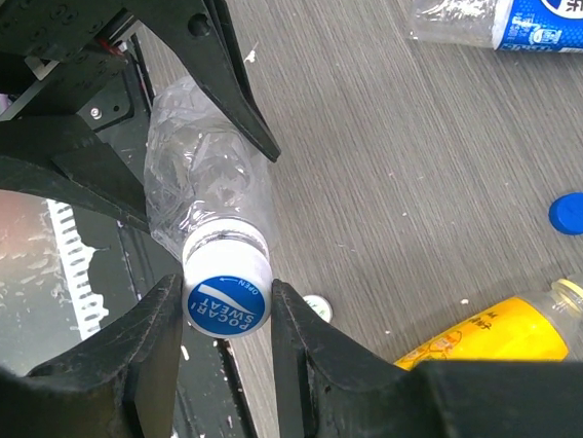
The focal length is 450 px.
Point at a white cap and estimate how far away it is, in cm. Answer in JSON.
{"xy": [228, 271], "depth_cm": 13.4}
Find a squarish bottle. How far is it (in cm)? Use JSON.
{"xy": [206, 168], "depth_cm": 17.7}
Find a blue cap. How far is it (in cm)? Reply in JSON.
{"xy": [576, 210], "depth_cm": 31.5}
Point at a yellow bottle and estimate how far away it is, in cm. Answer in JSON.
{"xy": [525, 330], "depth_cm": 28.3}
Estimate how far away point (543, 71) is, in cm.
34.0
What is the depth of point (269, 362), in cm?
37.4
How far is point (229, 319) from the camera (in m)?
0.14
